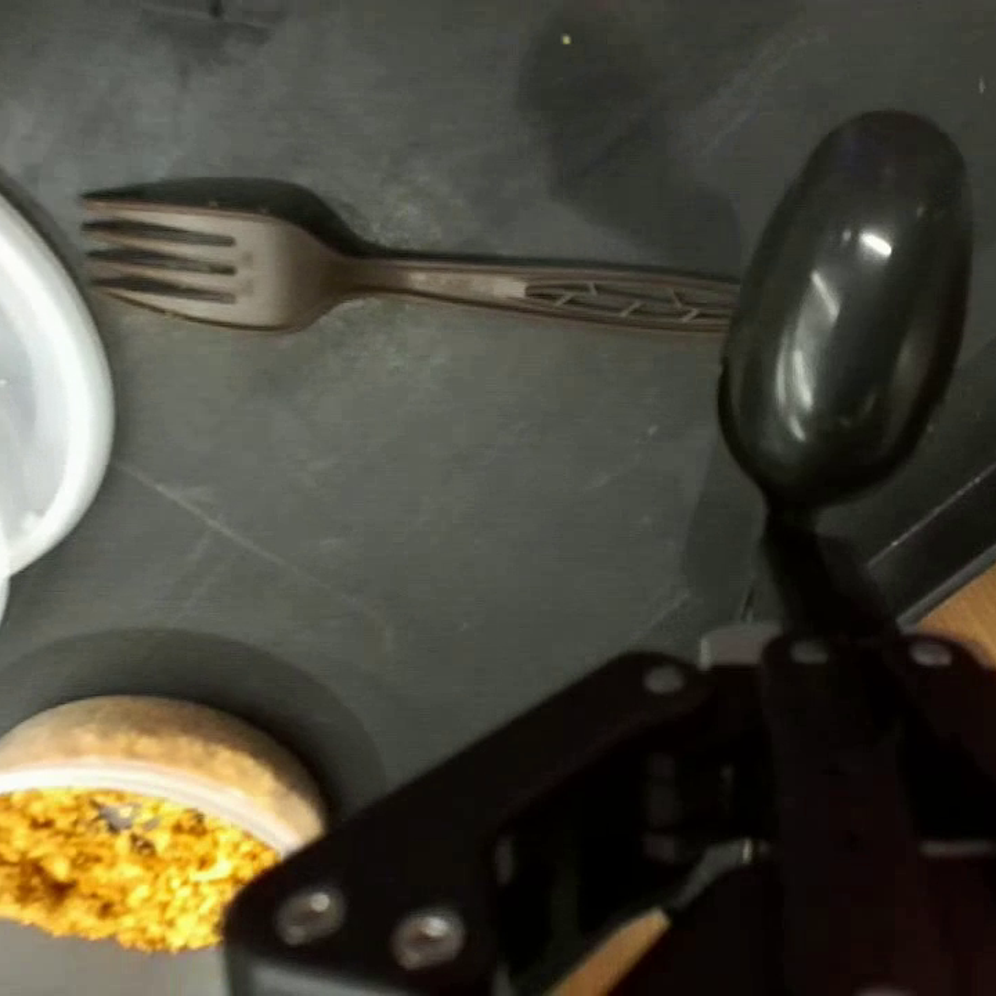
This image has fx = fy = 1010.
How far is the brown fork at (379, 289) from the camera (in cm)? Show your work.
Real size ≈ 13.0 cm
Edge pixels: (98, 249), (687, 333)
Size in pixels = √((687 - 98)² + (333 - 249)²) = 595 px
Distance from the camera = focal length · real size / size in pixels = 1010 · 13.0 / 595 = 22.1 cm
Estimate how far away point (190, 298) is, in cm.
21.9
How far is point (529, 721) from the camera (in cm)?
11.0
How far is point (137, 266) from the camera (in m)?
0.217
